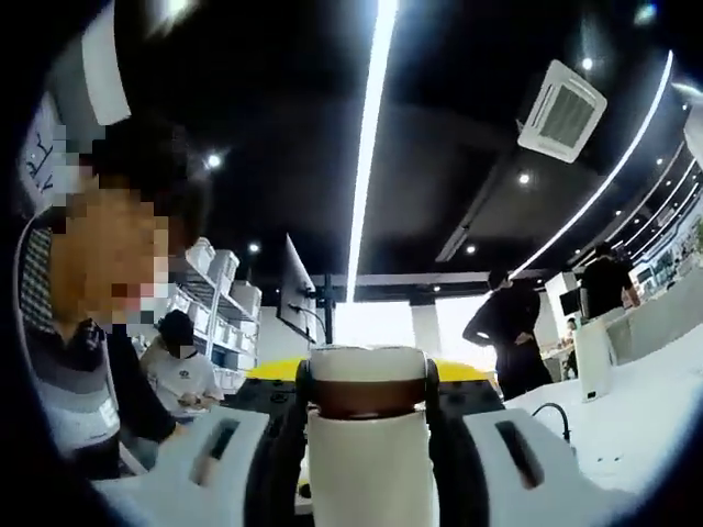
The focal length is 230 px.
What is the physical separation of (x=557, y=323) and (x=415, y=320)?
376.0 centimetres

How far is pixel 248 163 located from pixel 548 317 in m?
6.963

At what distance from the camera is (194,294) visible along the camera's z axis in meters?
2.075

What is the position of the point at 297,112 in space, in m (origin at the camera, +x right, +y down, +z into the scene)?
(-0.607, -1.313, 1.759)

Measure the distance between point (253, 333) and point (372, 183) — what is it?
2.885m

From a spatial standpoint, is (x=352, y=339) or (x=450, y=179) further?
(x=352, y=339)

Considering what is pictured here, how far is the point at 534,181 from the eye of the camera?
7.707 ft

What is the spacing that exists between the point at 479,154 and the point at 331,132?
5.215 ft

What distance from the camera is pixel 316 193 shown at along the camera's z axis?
261.9 centimetres

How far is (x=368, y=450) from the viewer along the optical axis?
7.5cm

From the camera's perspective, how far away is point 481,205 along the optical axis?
281.7 centimetres

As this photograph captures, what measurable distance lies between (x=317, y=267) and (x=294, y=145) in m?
2.285

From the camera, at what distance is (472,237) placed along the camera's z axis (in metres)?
3.432

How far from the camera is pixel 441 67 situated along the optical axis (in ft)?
4.590

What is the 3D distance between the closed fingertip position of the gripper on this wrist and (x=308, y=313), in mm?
952

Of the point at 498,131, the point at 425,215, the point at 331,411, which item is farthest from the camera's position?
the point at 425,215

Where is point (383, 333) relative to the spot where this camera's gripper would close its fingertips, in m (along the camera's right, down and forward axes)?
(0.395, 1.497, 4.367)

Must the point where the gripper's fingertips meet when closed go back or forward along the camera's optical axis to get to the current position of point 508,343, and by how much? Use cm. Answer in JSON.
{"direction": "forward", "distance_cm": 124.8}

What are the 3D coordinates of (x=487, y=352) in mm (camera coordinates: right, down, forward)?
(2665, 2092, 4191)

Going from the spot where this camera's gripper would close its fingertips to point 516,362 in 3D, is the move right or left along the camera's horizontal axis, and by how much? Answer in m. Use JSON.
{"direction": "right", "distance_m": 1.084}

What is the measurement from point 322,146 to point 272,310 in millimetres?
3526

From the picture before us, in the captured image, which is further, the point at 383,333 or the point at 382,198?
the point at 383,333

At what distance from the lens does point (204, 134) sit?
5.753ft

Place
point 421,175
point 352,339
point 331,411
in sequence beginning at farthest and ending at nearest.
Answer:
point 352,339, point 421,175, point 331,411

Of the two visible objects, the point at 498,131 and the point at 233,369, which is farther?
the point at 233,369

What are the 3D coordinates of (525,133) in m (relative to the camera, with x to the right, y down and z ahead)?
(1.481, -1.127, 1.514)

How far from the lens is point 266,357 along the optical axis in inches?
151.84
